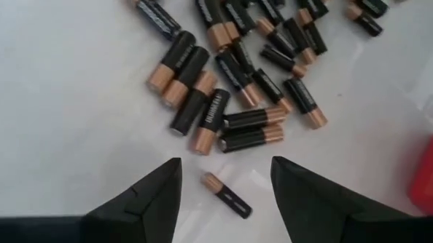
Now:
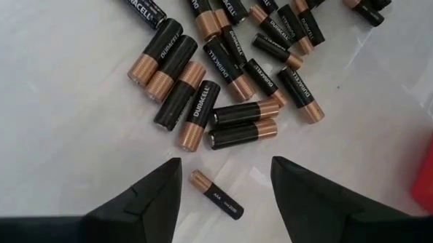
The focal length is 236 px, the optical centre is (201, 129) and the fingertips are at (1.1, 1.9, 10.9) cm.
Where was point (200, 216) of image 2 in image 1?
[210, 215]
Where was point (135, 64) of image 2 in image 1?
[153, 73]
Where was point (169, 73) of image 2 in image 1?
[184, 82]
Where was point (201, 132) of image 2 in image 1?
[213, 137]
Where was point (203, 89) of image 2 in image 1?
[215, 97]
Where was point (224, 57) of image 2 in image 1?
[235, 66]
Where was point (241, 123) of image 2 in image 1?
[250, 128]
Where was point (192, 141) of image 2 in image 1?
[205, 145]
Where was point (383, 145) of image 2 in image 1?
[383, 149]
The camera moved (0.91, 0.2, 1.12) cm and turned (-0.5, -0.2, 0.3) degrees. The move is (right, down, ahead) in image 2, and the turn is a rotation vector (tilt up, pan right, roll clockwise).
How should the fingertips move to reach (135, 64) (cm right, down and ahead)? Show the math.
Same point in image 1: (153, 73)
Lens distortion: small
Without the rotation = (153, 73) rotated by (0.5, 0.2, -0.3) degrees = (153, 71)
Parallax in x = 153 - 135 = 18 px
Pixels from centre = 153 - 201 = -48 px
Depth = (focal length * move right - pixels from centre * move ahead) / parallax = (236 * 0.91 - (-48) * 1.12) / 18 = (214.76 - (-53.76)) / 18 = 268.52 / 18 = 14.9 cm
Right of the camera = (x - centre x) * depth / focal length = (135 - 201) * 14.9 / 236 = -4.2 cm
Down from the camera = (y - centre y) * depth / focal length = (64 - 129) * 14.9 / 236 = -4.1 cm
Offset = (right, down, depth) - fingertips = (-4.2, -4.1, 14.9) - (1.1, 1.9, 10.9) = (-5.3, -6.0, 4.0) cm
Would the fingertips close on that exact spot? no
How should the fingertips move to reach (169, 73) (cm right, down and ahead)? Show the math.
Same point in image 1: (184, 82)
Lens distortion: small
Without the rotation = (184, 82) rotated by (0.5, 0.2, -0.3) degrees = (185, 80)
Parallax in x = 185 - 169 = 16 px
Pixels from centre = 185 - 201 = -16 px
Depth = (focal length * move right - pixels from centre * move ahead) / parallax = (236 * 0.91 - (-16) * 1.12) / 16 = (214.76 - (-17.92)) / 16 = 232.68 / 16 = 14.5 cm
Right of the camera = (x - centre x) * depth / focal length = (169 - 201) * 14.5 / 236 = -2.0 cm
Down from the camera = (y - centre y) * depth / focal length = (73 - 129) * 14.5 / 236 = -3.4 cm
Offset = (right, down, depth) - fingertips = (-2.0, -3.4, 14.5) - (1.1, 1.9, 10.9) = (-3.1, -5.3, 3.6) cm
Would the fingertips close on that exact spot? no
